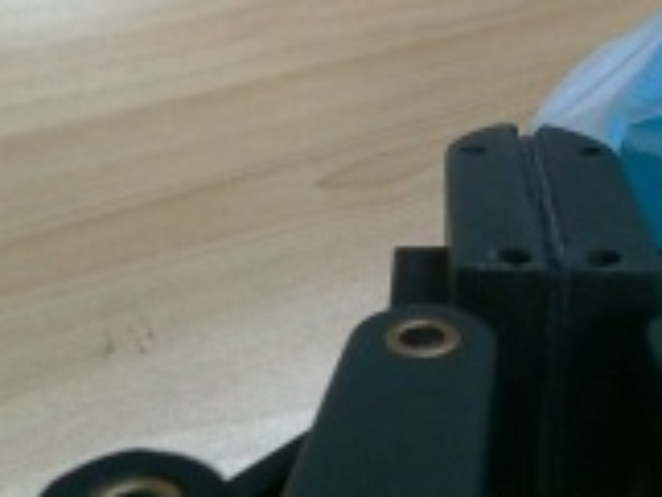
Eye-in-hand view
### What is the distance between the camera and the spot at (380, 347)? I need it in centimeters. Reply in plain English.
In camera coordinates, the spot at (380, 347) has a depth of 7.7 centimeters.

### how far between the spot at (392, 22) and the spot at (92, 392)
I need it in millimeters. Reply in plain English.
Measured point to point, the spot at (392, 22) and the spot at (92, 392) are 183 millimeters apart.

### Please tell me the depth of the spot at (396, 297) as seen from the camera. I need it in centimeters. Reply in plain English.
In this image, the depth of the spot at (396, 297) is roughly 9.9 centimeters.

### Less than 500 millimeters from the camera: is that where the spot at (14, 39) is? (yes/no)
yes

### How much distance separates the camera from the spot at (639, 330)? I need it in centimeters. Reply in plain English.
The camera is separated from the spot at (639, 330) by 8.5 centimeters.

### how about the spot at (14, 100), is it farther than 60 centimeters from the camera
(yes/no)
no

